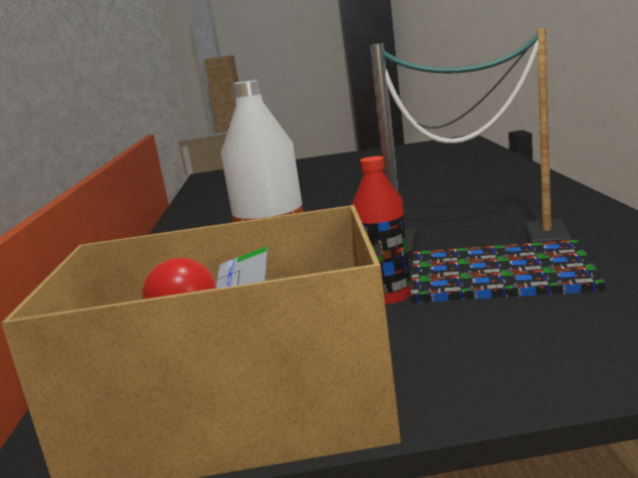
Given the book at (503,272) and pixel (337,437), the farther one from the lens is the book at (503,272).
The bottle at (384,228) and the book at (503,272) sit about 18.8 centimeters from each other.
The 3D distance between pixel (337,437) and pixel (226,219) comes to 89.2 centimeters.
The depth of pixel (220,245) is 70.5 centimeters.
